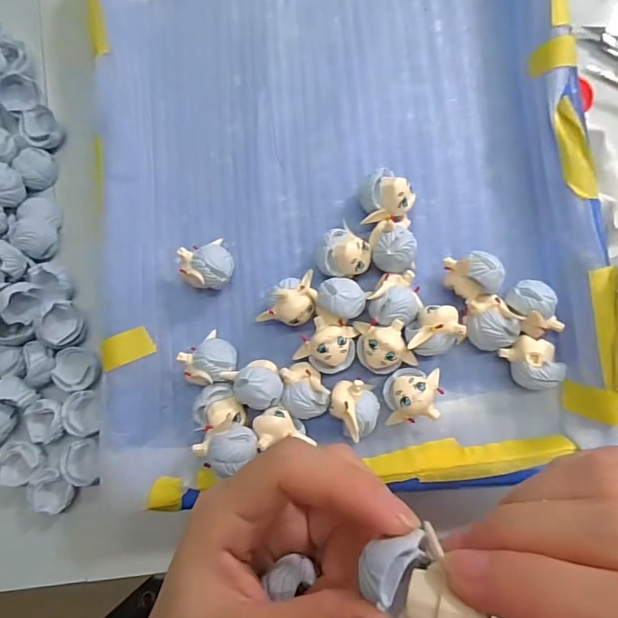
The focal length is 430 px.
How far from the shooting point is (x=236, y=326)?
0.791ft

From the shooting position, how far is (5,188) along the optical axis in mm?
242

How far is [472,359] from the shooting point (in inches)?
9.05

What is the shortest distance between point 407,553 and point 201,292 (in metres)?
0.173

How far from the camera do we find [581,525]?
10.4cm

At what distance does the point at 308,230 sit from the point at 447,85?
11.5 cm

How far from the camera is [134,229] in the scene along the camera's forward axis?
236 millimetres

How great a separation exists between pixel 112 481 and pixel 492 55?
30.7cm

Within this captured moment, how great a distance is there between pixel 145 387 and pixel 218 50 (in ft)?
0.660

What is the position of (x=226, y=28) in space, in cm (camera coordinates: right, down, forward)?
(-4.9, -16.9, 26.1)

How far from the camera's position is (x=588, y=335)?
0.205 metres

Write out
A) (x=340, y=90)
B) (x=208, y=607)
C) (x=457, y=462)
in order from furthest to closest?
1. (x=340, y=90)
2. (x=457, y=462)
3. (x=208, y=607)

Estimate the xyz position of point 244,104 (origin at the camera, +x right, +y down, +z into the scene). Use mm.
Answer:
(-38, -119, 252)

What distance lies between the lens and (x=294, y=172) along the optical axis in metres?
0.244

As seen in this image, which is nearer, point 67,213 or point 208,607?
point 208,607

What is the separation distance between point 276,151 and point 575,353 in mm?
191

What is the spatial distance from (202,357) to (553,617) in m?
0.171

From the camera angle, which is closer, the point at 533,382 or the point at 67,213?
the point at 533,382

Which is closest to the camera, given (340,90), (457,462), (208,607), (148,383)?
(208,607)

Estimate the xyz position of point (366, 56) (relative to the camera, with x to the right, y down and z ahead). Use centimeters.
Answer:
(3.3, -14.5, 24.8)

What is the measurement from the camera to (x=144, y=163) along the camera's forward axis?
24.3cm

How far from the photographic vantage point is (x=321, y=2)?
258mm

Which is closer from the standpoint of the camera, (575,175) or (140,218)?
(575,175)
